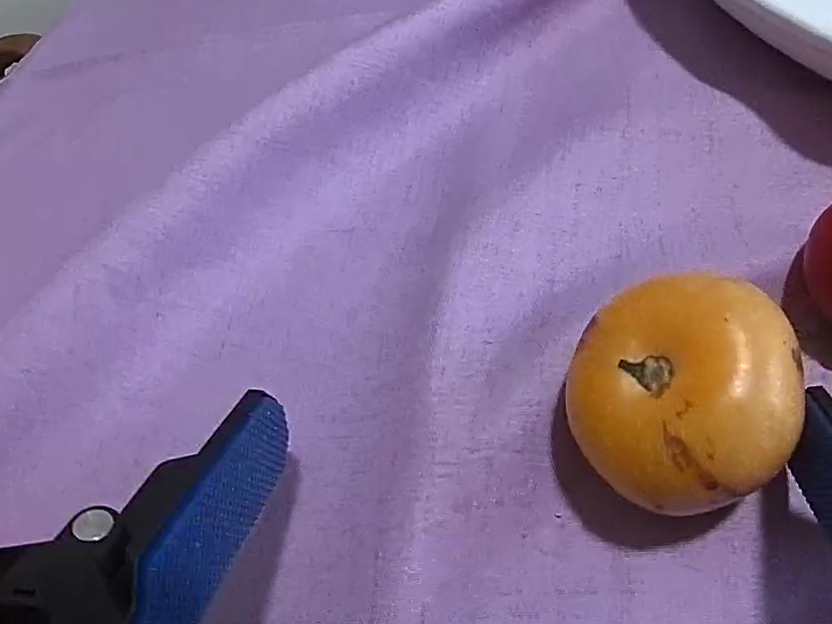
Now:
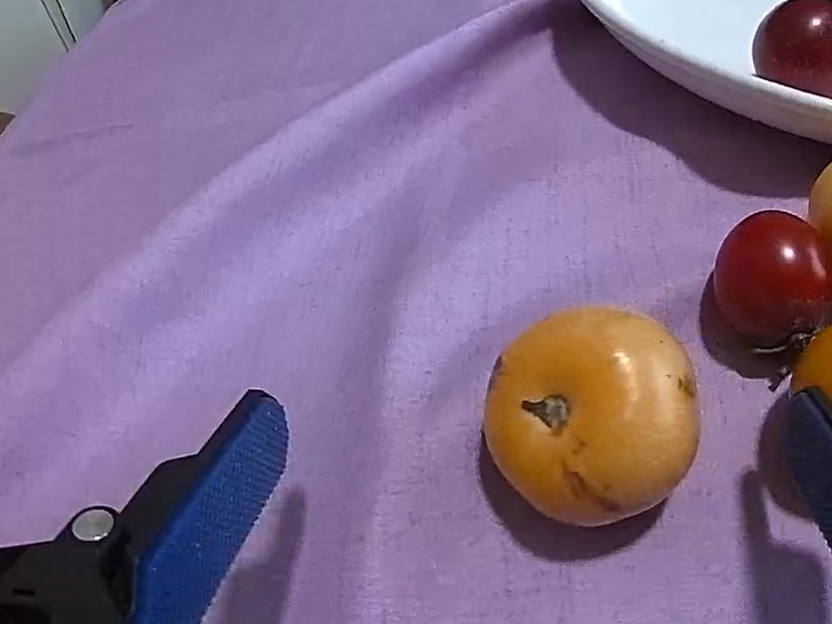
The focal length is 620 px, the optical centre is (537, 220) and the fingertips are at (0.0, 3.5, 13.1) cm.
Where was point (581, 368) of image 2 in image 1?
[687, 327]
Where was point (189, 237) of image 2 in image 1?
[220, 174]
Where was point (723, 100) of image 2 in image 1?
[812, 62]
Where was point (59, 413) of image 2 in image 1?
[72, 366]
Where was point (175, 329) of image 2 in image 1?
[201, 275]
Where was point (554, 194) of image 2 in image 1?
[627, 148]
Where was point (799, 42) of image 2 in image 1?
out of view
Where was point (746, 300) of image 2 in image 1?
out of view
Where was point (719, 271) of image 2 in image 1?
[810, 251]
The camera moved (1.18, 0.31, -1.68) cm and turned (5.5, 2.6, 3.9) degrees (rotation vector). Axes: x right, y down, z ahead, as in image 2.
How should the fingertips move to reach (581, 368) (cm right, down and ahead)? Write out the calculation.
Same point in image 1: (687, 327)
Lens distortion: small
Corrected for the turn = (687, 327) rotated by (-5.5, -2.6, -3.9) degrees = (669, 378)
Disparity in x = 669 - 581 = 88 px
Pixels from centre = 669 - 537 = 132 px
Depth = (focal length * move right - pixels from centre * move ahead) / disparity = (620 * 1.18 - 132 * (-1.68)) / 88 = (731.6 - (-221.76)) / 88 = 953.36 / 88 = 10.8 cm
Right of the camera = (x - centre x) * depth / focal length = (581 - 537) * 10.8 / 620 = 0.8 cm
Down from the camera = (y - centre y) * depth / focal length = (368 - 220) * 10.8 / 620 = 2.6 cm
From the fingertips = (right, down, depth) - fingertips = (0.8, 2.6, 10.8) - (0.0, 3.5, 13.1) = (0.8, -0.9, -2.3) cm
Would the fingertips close on that exact spot? maybe
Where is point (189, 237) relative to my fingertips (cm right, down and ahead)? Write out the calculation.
Same point in image 1: (220, 174)
Lens distortion: too large to triangulate
Depth ≈ 17.2 cm
Right of the camera ≈ -10.9 cm
Down from the camera ≈ 0.5 cm
From the fingertips = (right, down, depth) - fingertips = (-10.9, 0.5, 17.2) - (0.0, 3.5, 13.1) = (-10.9, -3.0, 4.1) cm
Would the fingertips close on that exact spot? no
